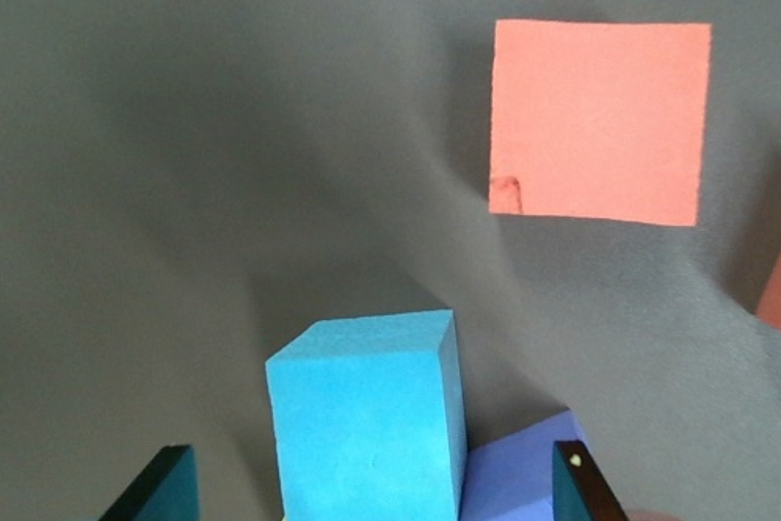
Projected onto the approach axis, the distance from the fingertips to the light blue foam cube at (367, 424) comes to 3 cm.
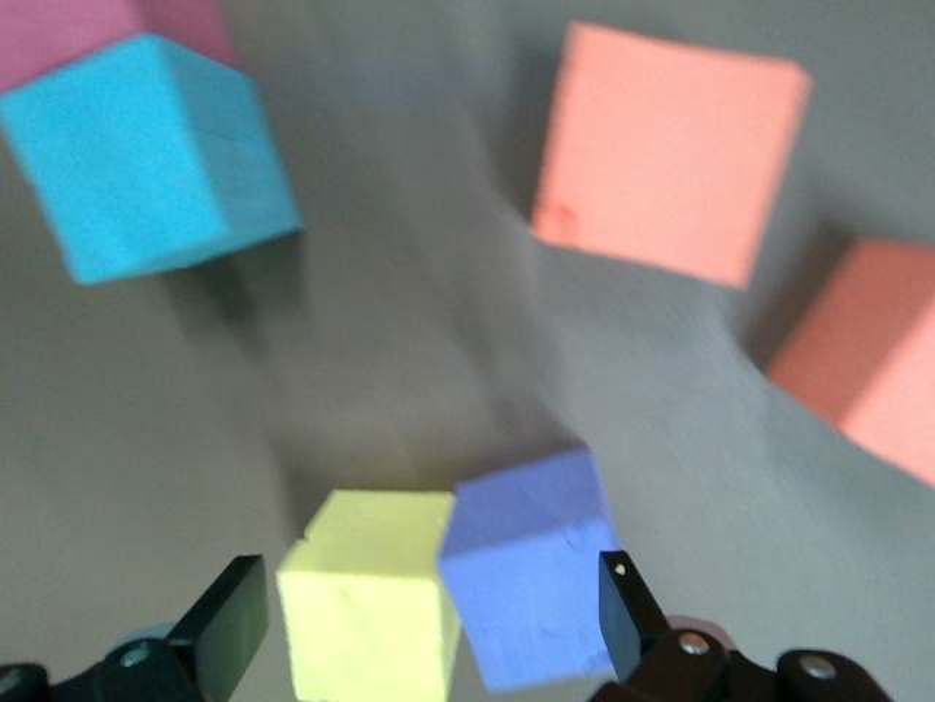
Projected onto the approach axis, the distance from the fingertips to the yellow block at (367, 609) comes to 3 cm.
